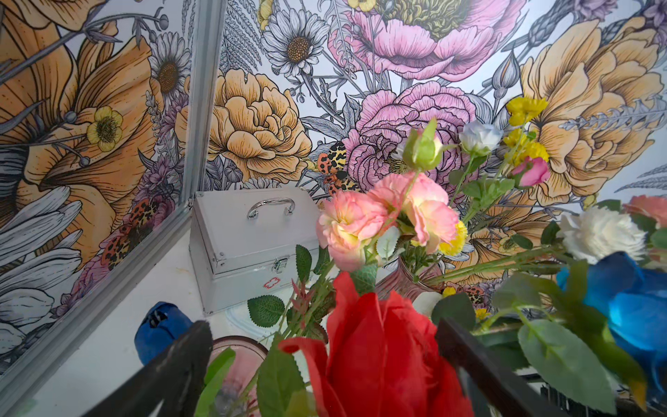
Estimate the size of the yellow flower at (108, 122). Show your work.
Physical span ≈ 5.2 cm
Edge pixels: (95, 143), (116, 111)
Span in the image = √((116 - 95)² + (143 - 111)²) = 38 px
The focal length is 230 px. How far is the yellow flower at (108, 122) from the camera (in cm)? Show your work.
Distance = focal length × physical span / span in the image = 230 × 5.2 / 38 = 31.5 cm
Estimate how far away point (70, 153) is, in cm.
30.0
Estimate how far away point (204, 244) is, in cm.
40.0
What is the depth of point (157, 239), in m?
0.540
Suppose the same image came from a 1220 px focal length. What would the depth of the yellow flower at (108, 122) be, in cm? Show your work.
Distance = focal length × physical span / span in the image = 1220 × 5.2 / 38 = 166.9 cm
